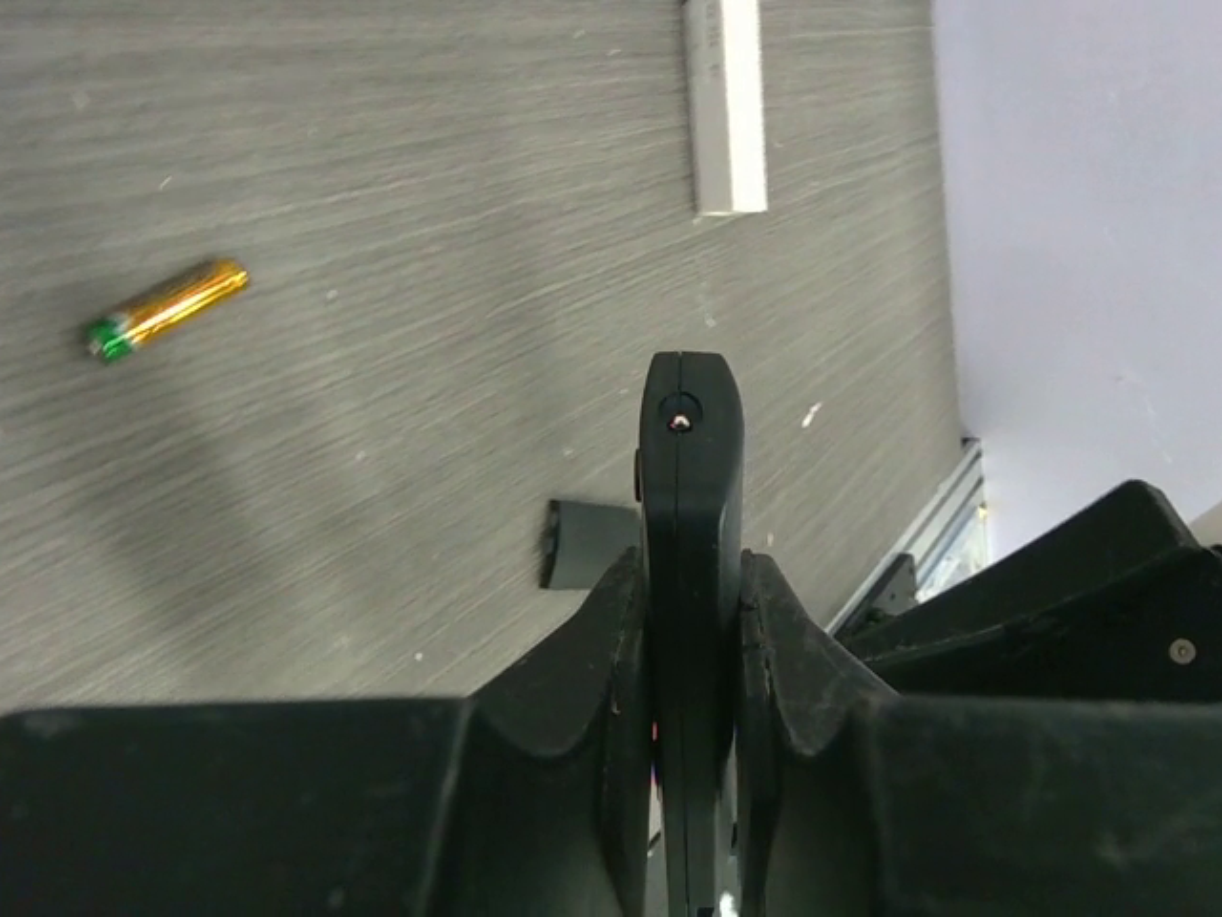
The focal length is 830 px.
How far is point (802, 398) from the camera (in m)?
0.528
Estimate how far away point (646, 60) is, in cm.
38.0
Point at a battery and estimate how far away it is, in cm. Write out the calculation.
Pixel: (123, 333)
Edge pixels: (89, 351), (239, 263)
Size in the image = sqrt((239 - 89)**2 + (351 - 263)**2) = 174 px
True size ~ 4.4 cm
Distance = focal length * true size / size in the image = 830 * 4.4 / 174 = 21.0 cm
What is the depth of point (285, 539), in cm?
25.7
